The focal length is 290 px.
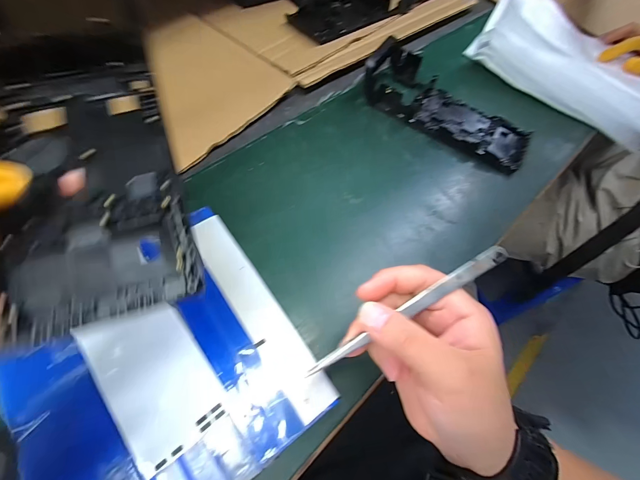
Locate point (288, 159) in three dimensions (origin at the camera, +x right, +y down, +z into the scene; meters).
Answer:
(-0.035, -0.091, 0.328)

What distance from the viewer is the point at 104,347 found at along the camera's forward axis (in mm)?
217

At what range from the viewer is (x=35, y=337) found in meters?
0.116

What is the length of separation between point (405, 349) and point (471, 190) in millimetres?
256

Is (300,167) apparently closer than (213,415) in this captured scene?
No

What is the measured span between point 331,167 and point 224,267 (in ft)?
0.520

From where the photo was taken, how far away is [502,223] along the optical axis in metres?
0.322

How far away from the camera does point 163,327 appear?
22.9 centimetres

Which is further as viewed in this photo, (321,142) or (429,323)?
(321,142)

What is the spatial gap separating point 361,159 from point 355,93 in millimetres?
115

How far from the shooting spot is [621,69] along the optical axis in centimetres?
45.1

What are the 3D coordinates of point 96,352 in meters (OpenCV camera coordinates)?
(-0.164, 0.083, 0.215)

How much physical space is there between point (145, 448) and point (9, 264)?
0.485ft

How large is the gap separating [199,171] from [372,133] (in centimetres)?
20.4

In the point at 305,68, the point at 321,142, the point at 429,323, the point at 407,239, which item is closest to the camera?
the point at 429,323

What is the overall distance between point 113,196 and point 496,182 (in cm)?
37.0

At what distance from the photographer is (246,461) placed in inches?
7.74

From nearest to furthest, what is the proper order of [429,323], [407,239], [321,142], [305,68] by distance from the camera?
[429,323] → [407,239] → [321,142] → [305,68]

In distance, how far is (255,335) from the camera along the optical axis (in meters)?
0.234

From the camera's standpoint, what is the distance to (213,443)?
0.653 ft

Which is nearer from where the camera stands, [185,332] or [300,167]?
[185,332]

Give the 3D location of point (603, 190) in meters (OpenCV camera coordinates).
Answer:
(0.535, -0.094, 0.555)

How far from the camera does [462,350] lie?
0.495ft
